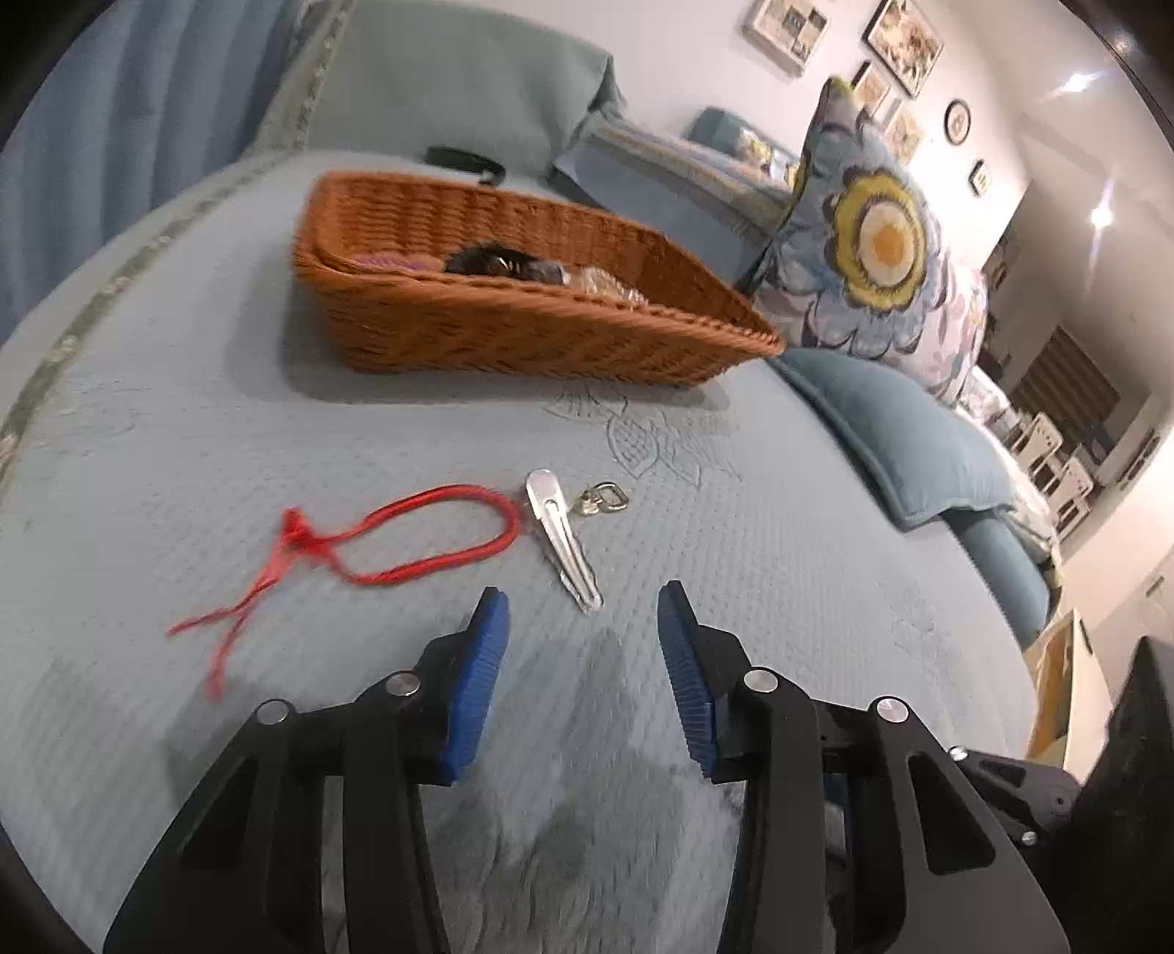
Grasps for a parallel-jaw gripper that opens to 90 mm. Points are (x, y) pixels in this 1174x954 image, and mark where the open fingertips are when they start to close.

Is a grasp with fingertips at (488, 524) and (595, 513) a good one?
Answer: Yes

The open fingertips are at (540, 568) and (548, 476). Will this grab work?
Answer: No

